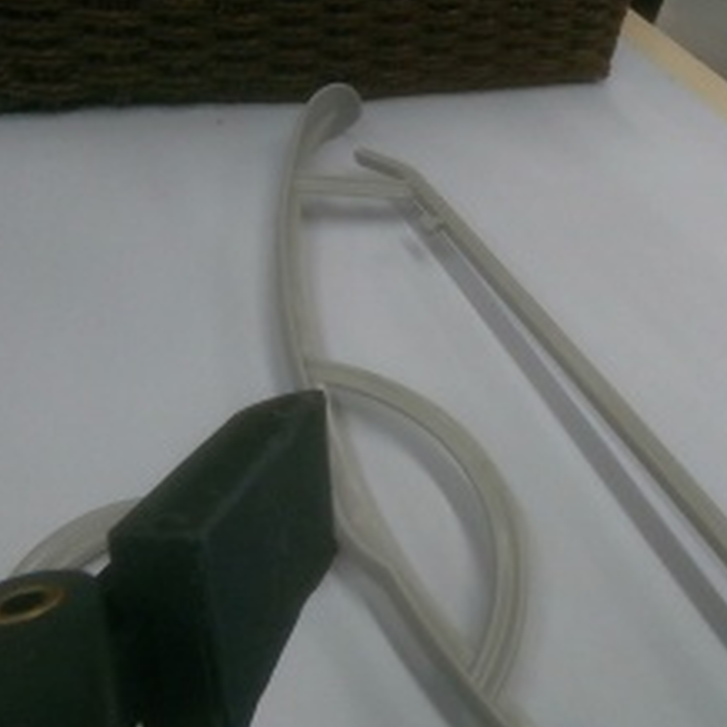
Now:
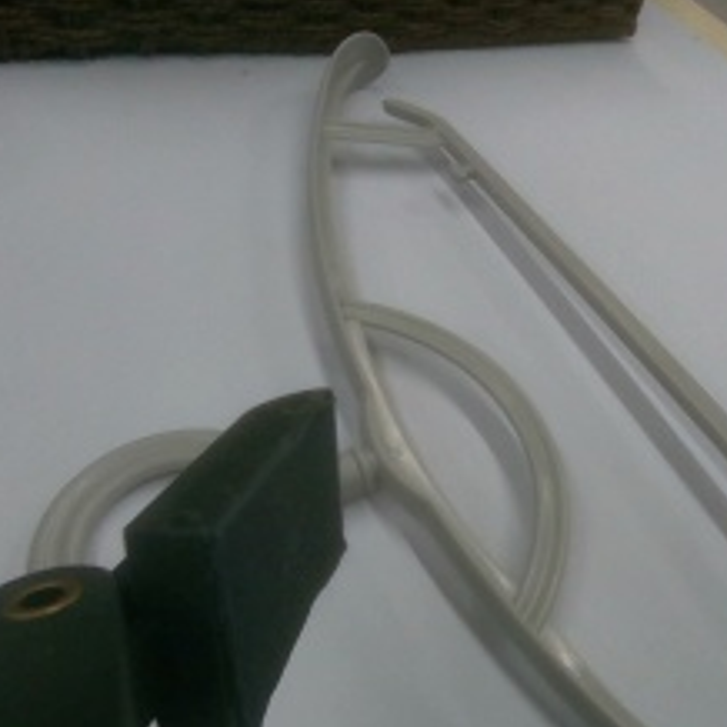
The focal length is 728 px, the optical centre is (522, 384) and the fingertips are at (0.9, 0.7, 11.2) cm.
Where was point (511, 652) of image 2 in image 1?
[468, 723]
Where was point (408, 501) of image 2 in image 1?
[367, 565]
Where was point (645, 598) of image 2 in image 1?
[603, 662]
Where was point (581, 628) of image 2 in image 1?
[539, 696]
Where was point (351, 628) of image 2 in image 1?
[309, 700]
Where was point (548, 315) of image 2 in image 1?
[513, 368]
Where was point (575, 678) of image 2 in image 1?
out of view
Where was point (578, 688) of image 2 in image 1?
out of view
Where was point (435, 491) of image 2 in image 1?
[394, 552]
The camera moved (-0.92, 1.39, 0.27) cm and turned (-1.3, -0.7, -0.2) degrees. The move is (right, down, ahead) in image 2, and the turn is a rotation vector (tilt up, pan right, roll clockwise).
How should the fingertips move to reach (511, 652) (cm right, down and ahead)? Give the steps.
Same point in image 1: (468, 723)
Lens distortion: small
Without the rotation = (468, 723) rotated by (1.3, 0.7, 0.2) degrees = (476, 703)
Parallax in y = 703 − 652 = 51 px
Pixels from centre = 703 − 384 = 319 px
Depth = (focal length × move down − pixels from centre × move ahead) ÷ parallax = (728 × 1.39 − 319 × 0.27) ÷ 51 = (1011.92 − 86.13) ÷ 51 = 925.79 ÷ 51 = 18.2 cm
Right of the camera = (x − centre x) × depth ÷ focal length = (511 − 522) × 18.2 ÷ 728 = -0.3 cm
Down from the camera = (y − centre y) × depth ÷ focal length = (652 − 384) × 18.2 ÷ 728 = 6.7 cm
Offset = (right, down, depth) − fingertips = (-0.3, 6.7, 18.2) − (0.9, 0.7, 11.2) = (-1.2, 6.0, 7.0) cm
Would closing now pinch that exact spot? no
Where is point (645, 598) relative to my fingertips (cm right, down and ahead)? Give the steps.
Same point in image 1: (603, 662)
Lens distortion: small
Without the rotation = (603, 662) rotated by (1.3, 0.7, 0.2) degrees = (610, 644)
Parallax in y = 644 − 598 = 46 px
Pixels from centre = 644 − 384 = 260 px
Depth = (focal length × move down − pixels from centre × move ahead) ÷ parallax = (728 × 1.39 − 260 × 0.27) ÷ 46 = (1011.92 − 70.2) ÷ 46 = 941.72 ÷ 46 = 20.5 cm
Right of the camera = (x − centre x) × depth ÷ focal length = (645 − 522) × 20.5 ÷ 728 = 3.5 cm
Down from the camera = (y − centre y) × depth ÷ focal length = (598 − 384) × 20.5 ÷ 728 = 6.0 cm
Offset = (right, down, depth) − fingertips = (3.5, 6.0, 20.5) − (0.9, 0.7, 11.2) = (2.6, 5.3, 9.3) cm
Would closing now pinch that exact spot? no
